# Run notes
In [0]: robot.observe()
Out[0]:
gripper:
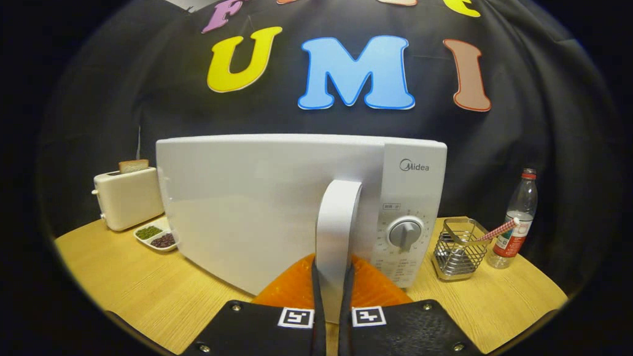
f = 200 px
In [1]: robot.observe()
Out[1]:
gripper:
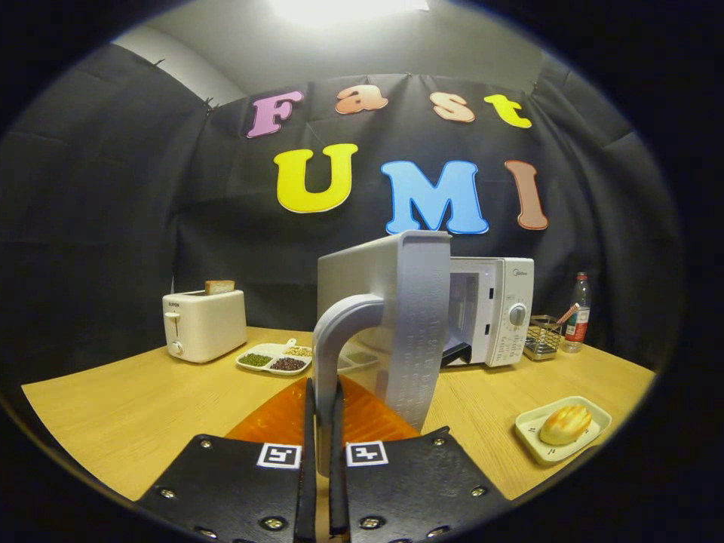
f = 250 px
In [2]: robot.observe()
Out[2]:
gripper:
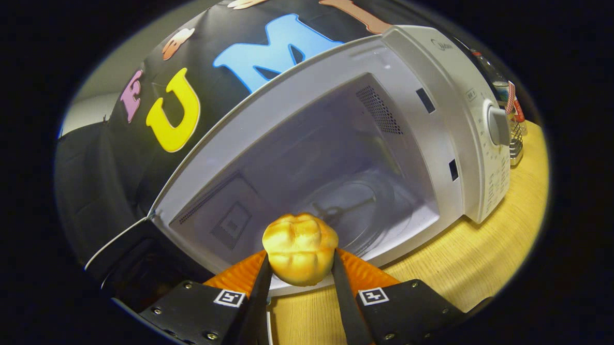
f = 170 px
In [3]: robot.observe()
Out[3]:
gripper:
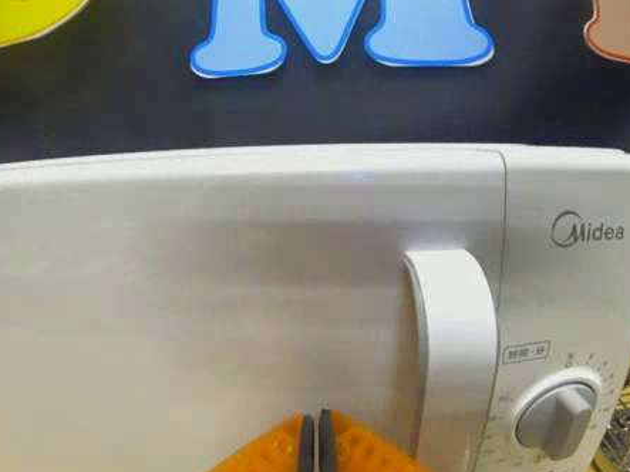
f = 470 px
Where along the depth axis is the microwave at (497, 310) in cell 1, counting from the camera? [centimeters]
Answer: 41.7 centimetres
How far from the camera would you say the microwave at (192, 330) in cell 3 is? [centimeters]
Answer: 14.6 centimetres
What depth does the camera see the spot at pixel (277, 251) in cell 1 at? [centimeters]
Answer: 80.6 centimetres
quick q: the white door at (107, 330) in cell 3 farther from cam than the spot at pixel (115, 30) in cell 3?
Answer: no
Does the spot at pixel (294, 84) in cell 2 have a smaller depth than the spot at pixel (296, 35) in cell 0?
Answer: yes
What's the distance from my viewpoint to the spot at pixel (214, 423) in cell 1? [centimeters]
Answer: 22.2 centimetres
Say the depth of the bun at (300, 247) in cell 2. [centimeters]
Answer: 11.9 centimetres
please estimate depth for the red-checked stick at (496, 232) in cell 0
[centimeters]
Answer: 19.6 centimetres
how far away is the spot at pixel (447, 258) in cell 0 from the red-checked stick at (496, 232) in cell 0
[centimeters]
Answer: 10.2 centimetres
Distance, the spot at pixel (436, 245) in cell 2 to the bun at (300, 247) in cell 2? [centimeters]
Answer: 17.0 centimetres
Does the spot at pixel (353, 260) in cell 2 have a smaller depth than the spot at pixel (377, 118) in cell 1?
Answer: yes
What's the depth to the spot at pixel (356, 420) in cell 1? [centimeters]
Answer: 8.8 centimetres
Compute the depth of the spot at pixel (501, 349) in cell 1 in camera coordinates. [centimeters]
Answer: 40.2 centimetres
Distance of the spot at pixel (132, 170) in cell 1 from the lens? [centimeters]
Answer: 52.1 centimetres
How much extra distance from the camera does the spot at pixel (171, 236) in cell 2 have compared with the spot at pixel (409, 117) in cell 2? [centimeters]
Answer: 2.7 centimetres
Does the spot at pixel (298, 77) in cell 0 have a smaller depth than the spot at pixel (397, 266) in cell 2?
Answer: no
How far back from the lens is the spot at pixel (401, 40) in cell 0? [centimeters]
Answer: 44.1 centimetres
